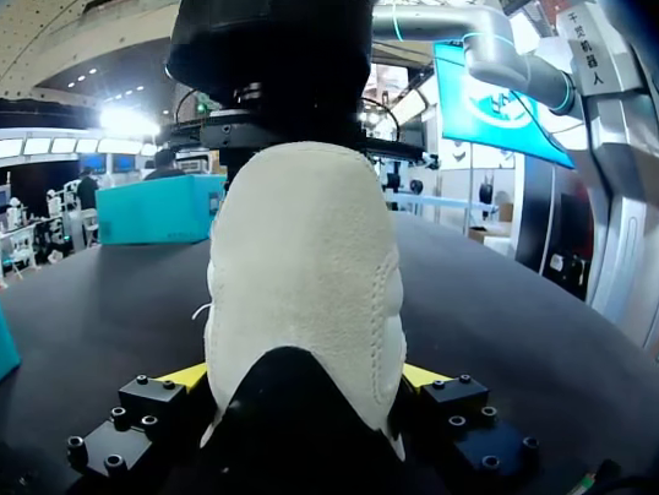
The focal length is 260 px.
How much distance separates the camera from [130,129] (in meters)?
4.303

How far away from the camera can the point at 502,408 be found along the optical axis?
0.359ft

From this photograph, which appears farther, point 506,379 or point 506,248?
point 506,248

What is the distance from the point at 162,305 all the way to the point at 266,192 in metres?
0.221

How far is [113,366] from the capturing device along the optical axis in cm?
12.0

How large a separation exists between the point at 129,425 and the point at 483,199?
3.653m

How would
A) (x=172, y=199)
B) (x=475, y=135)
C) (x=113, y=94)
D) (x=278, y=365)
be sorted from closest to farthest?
(x=278, y=365), (x=172, y=199), (x=475, y=135), (x=113, y=94)

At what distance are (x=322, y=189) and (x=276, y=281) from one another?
3.0 centimetres

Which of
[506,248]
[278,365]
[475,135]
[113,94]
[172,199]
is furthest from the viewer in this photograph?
[113,94]

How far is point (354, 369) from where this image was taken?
6.8 centimetres

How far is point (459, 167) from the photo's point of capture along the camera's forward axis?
3.886 metres

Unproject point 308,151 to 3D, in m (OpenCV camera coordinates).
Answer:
(-0.006, -0.030, 0.076)

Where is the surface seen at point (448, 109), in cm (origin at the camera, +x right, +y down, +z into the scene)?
(71.6, -81.5, 125.6)

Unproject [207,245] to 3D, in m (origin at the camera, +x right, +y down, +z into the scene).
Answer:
(-0.232, -0.006, 0.457)

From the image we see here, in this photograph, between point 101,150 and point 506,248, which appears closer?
point 506,248

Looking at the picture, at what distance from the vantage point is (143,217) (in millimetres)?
451

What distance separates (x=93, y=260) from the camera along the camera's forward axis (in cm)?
34.7

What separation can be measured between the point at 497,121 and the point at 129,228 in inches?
69.99

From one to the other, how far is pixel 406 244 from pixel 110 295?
509 millimetres

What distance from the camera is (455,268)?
374 mm

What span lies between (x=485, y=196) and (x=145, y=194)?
3527mm

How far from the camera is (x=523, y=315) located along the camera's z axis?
0.223 meters

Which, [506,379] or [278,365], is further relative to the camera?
[506,379]
